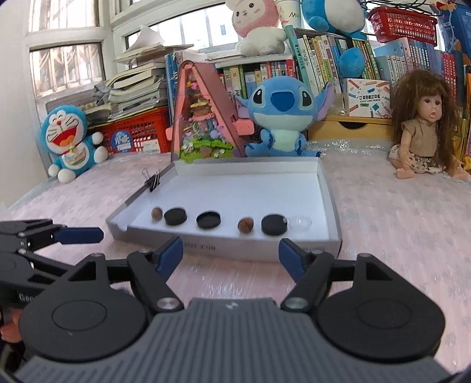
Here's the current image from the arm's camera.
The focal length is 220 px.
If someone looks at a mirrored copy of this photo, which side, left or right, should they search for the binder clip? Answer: right
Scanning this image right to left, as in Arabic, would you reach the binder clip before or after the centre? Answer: after
